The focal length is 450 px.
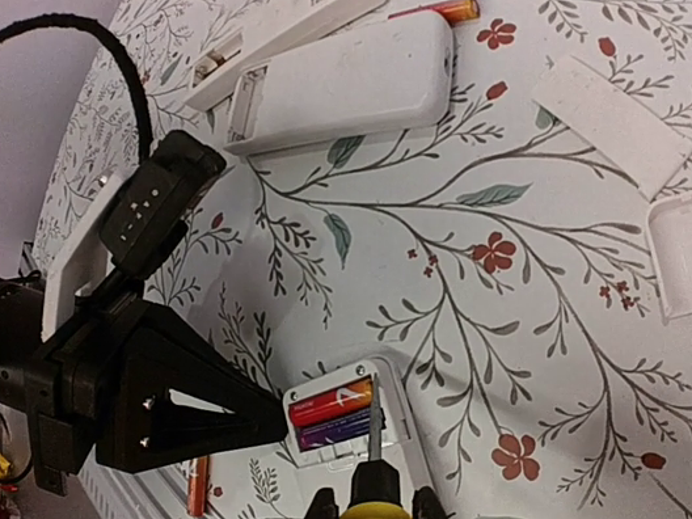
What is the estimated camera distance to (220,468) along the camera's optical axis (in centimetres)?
22.3

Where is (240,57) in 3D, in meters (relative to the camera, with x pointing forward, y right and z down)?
(0.239, -0.062, -0.118)

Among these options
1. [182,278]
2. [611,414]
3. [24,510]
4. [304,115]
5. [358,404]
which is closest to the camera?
[611,414]

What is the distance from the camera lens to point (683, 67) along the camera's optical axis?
120 mm

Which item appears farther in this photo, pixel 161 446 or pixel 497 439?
pixel 161 446

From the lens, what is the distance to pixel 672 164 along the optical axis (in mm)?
119

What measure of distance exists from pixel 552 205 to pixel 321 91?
0.375 ft

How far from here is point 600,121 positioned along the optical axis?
0.135 metres

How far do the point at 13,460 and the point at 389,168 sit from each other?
2.338 feet

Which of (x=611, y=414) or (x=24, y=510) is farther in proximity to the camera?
(x=24, y=510)

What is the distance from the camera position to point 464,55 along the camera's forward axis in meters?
0.176

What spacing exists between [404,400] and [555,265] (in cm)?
7.6

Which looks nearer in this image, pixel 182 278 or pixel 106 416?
pixel 106 416

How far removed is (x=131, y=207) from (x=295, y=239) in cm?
8.7

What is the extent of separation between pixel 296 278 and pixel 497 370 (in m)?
0.103

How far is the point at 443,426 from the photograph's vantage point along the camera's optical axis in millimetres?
155

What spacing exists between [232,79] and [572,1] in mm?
192

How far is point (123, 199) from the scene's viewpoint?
0.143 metres

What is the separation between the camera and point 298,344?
0.666ft

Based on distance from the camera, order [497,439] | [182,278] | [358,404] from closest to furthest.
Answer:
1. [497,439]
2. [358,404]
3. [182,278]

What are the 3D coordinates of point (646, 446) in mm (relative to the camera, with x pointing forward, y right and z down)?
(112, 96, 59)

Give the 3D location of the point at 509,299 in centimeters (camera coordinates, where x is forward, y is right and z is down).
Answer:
(14.9, 5.7, 1.4)

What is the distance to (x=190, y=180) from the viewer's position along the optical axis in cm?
14.6
